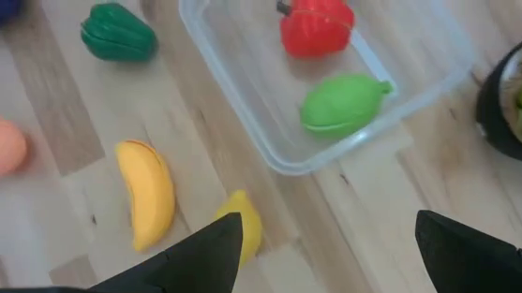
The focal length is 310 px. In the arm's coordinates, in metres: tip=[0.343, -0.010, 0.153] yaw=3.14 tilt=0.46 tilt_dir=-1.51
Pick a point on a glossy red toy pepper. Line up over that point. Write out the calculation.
Glossy red toy pepper: at (317, 22)
Going straight down, the gripper lands at: (318, 209)
Gap right in the picture ≈ -0.001 m
Gap up in the picture ≈ 0.149 m
Picture right, in the arm's axes = (cos(yaw), sin(yaw)) = (cos(3.14), sin(3.14)) = (-1.000, 0.002)
Picture up, in the arm's axes = (-sin(yaw), cos(yaw)) = (-0.002, -1.000)
Move = gap right · picture right + gap up · picture up = -0.001 · (-1.000, 0.002) + 0.149 · (-0.002, -1.000) = (0.001, -0.149) m
Target = tip + move = (0.343, -0.010) + (0.001, -0.149) = (0.344, -0.159) m
Distance to move = √(0.001² + (-0.149)²) = 0.149 m
Lined up already (within 0.02 m)? 0.149 ≥ 0.02, so no
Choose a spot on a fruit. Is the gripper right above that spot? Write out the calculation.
Fruit: at (144, 169)
Going straight down, the gripper lands at: (318, 209)
Gap right in the picture ≈ -0.145 m
Gap up in the picture ≈ 0.034 m
Picture right, in the arm's axes = (cos(yaw), sin(yaw)) = (cos(3.14), sin(3.14)) = (-1.000, 0.002)
Picture up, in the arm's axes = (-sin(yaw), cos(yaw)) = (-0.002, -1.000)
Move = gap right · picture right + gap up · picture up = -0.145 · (-1.000, 0.002) + 0.034 · (-0.002, -1.000) = (0.145, -0.034) m
Target = tip + move = (0.343, -0.010) + (0.145, -0.034) = (0.488, -0.044) m
Distance to move = √(0.145² + (-0.034)²) = 0.149 m
Lined up (within 0.02 m)? 0.149 ≥ 0.02, so no
